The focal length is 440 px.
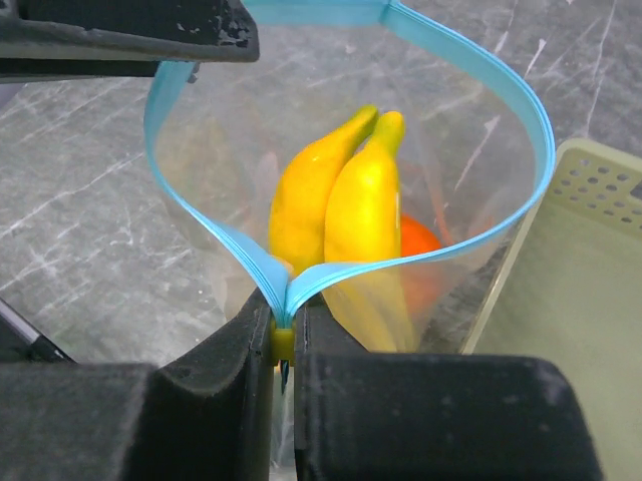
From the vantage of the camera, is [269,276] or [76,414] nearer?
[76,414]

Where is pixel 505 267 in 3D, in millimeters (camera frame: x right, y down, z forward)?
(129, 19, 310)

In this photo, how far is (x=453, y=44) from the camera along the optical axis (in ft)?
0.667

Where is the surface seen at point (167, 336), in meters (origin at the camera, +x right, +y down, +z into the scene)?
(-0.142, 0.088, 0.396)

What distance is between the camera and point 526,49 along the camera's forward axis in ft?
1.554

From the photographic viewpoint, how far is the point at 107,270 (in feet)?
1.388

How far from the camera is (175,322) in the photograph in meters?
0.400

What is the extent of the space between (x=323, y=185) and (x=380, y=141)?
0.035m

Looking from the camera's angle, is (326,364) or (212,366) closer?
(326,364)

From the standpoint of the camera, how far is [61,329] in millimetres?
406

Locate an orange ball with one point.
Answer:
(416, 241)

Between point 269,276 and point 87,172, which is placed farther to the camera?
point 87,172

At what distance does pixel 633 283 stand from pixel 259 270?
384mm

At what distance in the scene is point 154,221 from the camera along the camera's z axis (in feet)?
1.434

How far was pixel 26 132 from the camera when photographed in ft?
1.611

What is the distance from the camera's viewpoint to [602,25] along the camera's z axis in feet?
1.565

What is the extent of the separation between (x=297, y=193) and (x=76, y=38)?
119mm

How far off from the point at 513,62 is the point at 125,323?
0.478m
